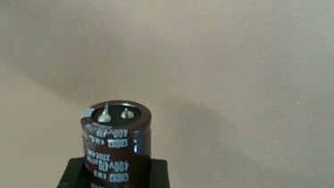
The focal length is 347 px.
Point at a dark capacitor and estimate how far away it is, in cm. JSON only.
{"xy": [115, 159], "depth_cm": 13.9}
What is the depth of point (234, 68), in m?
0.205
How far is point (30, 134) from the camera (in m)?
0.255
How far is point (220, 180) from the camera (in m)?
0.230
